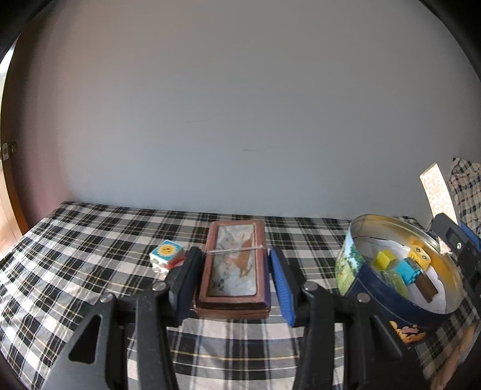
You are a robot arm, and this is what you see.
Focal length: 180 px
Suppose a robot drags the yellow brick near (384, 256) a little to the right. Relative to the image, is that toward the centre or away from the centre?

Away from the centre.

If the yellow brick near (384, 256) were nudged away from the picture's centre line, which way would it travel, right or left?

Right.

